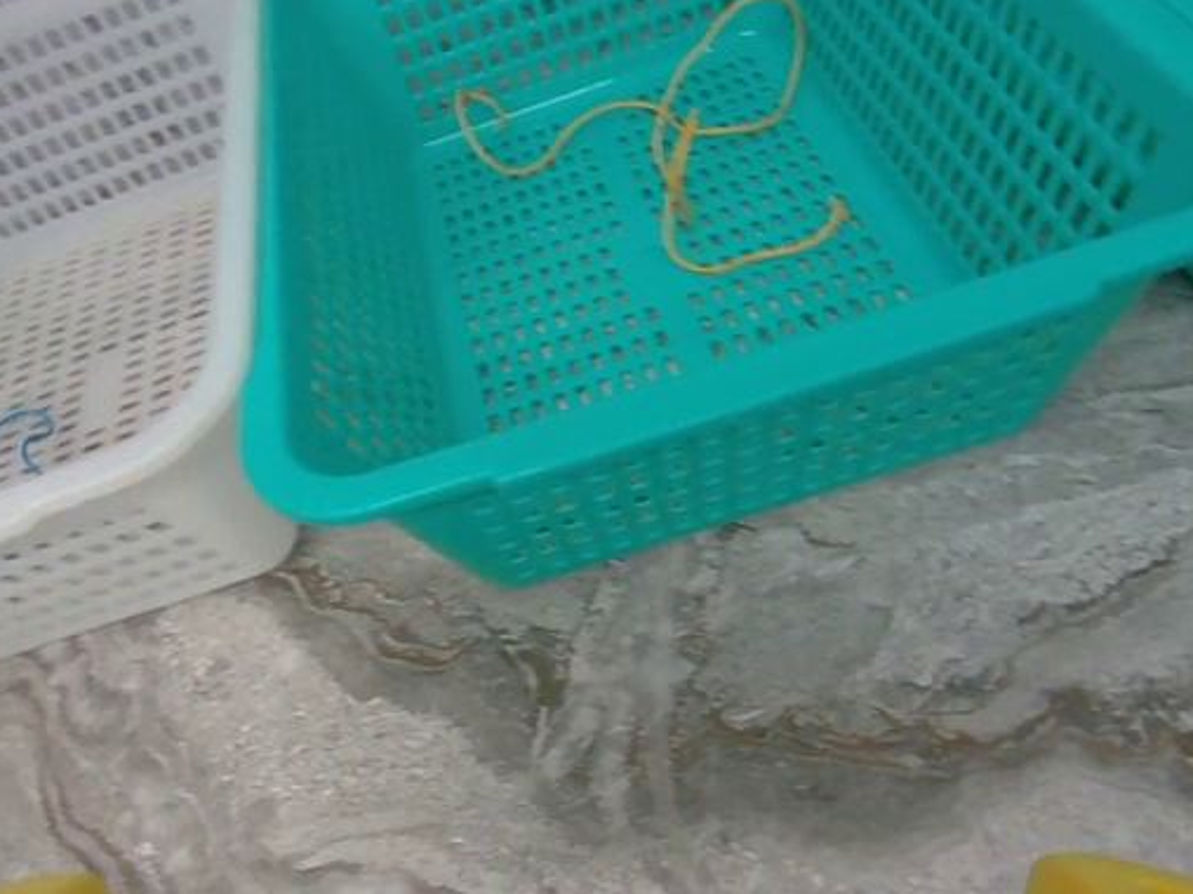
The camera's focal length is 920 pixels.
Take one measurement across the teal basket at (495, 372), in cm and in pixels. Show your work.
Real size ≈ 23.5 cm
Edges: (260, 289), (1140, 289)
Size in pixels = 1140 − 260 = 880 px
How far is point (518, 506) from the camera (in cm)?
25.1
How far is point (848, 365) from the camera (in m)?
0.201
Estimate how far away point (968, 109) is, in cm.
31.1
